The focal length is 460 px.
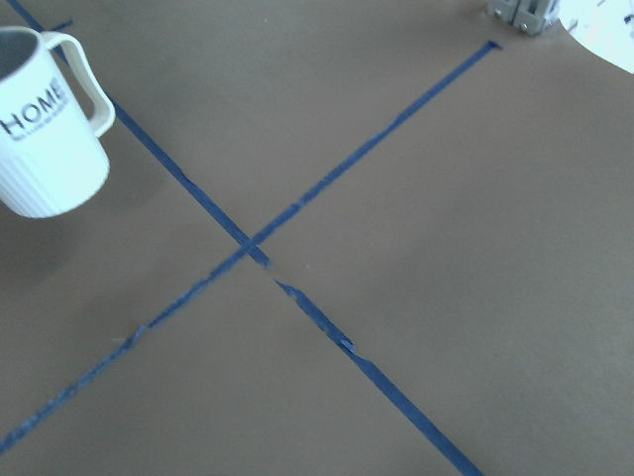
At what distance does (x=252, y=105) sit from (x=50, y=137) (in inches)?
8.61

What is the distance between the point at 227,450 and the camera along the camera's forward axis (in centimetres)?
32.1

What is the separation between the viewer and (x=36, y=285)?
15.52 inches

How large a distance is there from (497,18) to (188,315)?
0.45m

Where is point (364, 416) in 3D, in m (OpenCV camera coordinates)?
(0.032, 0.128, 0.326)

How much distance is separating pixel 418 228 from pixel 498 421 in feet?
0.53

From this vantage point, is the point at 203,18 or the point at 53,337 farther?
the point at 203,18

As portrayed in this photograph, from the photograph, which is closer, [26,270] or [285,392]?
[285,392]

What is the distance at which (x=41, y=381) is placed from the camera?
0.35 meters

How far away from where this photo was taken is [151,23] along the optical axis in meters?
0.55

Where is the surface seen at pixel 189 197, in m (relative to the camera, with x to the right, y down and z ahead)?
(-0.120, -0.036, 0.427)

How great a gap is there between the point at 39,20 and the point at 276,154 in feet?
1.25

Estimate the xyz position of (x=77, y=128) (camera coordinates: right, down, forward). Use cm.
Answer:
(-16.8, -7.6, 32.0)

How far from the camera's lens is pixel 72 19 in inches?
22.21

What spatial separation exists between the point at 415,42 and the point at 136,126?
1.024 ft

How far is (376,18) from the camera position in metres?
0.52

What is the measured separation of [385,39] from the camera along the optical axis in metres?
0.51

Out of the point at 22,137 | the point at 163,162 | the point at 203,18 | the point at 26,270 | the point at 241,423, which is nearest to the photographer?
the point at 22,137

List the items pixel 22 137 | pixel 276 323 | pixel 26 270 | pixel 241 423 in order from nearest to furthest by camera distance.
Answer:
pixel 22 137, pixel 241 423, pixel 276 323, pixel 26 270

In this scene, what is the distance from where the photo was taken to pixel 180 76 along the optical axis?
50.4cm

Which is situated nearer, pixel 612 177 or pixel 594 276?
pixel 594 276

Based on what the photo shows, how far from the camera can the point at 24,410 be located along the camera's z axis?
1.128 feet

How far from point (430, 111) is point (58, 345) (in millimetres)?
393
